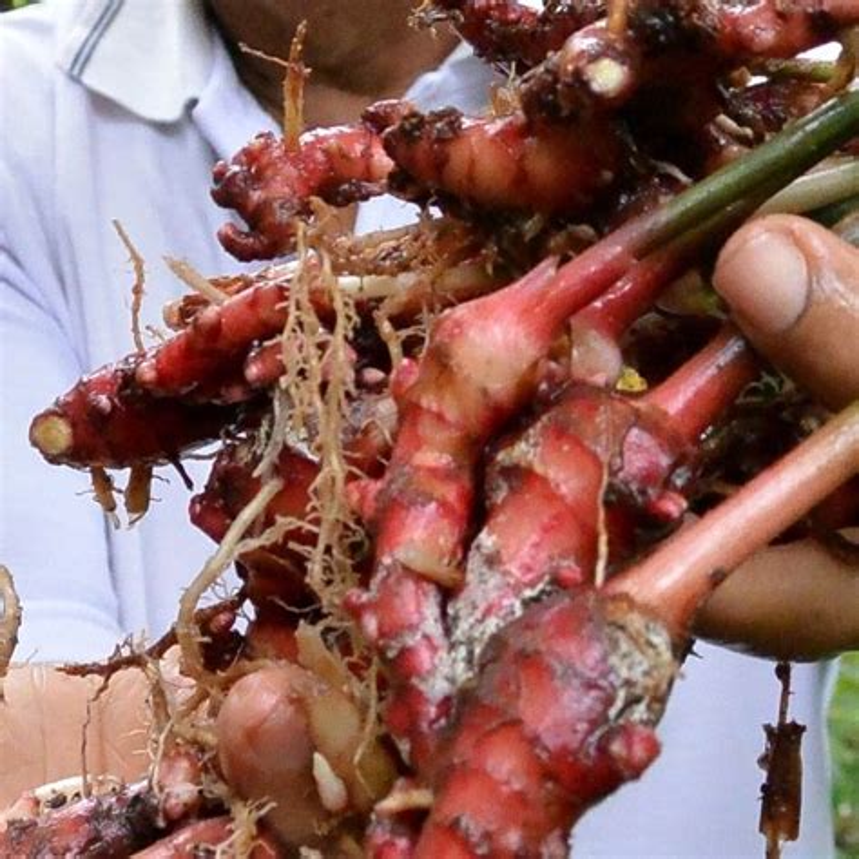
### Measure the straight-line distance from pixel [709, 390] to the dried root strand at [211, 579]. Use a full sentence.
The vector from pixel [709, 390] to the dried root strand at [211, 579] has a length of 4.0 inches.

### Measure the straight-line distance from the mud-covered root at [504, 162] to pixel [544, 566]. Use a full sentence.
The vector from the mud-covered root at [504, 162] to pixel [544, 566] has a length of 2.9 inches.

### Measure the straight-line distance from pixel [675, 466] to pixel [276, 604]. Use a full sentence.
The vector from pixel [675, 466] to pixel [276, 604] has a length of 3.9 inches.

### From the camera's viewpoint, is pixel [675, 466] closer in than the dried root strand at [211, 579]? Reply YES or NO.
YES

